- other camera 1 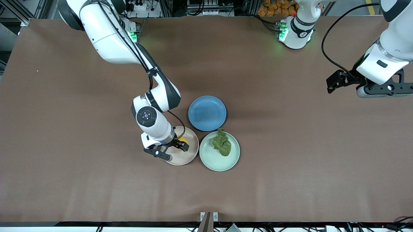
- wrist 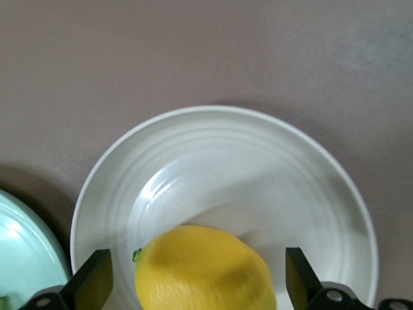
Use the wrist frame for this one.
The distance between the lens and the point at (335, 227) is 0.186 m.
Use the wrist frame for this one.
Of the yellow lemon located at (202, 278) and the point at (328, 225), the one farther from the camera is the point at (328, 225).
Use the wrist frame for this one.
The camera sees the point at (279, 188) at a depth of 0.193 m.
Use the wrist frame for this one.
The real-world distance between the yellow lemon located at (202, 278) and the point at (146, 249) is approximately 0.042 m.
